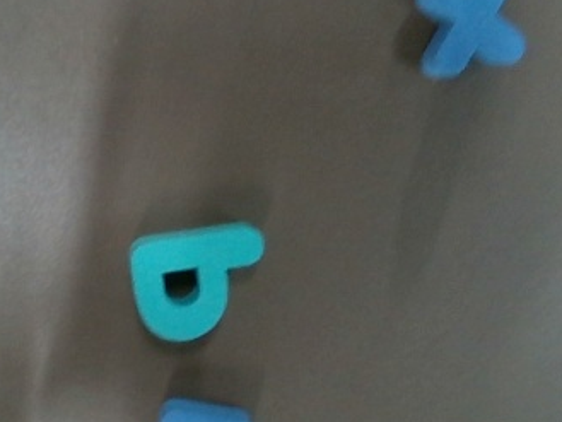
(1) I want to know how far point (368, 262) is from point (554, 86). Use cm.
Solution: 6.7 cm
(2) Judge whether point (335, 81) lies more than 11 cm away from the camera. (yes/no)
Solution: yes
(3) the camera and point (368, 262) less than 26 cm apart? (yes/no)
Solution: yes
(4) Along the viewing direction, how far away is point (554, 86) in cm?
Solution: 18.0 cm
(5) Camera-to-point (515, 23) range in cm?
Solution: 17.4 cm
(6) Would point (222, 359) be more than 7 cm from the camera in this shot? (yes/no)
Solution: yes
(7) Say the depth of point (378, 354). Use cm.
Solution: 17.9 cm
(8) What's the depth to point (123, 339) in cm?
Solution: 16.0 cm
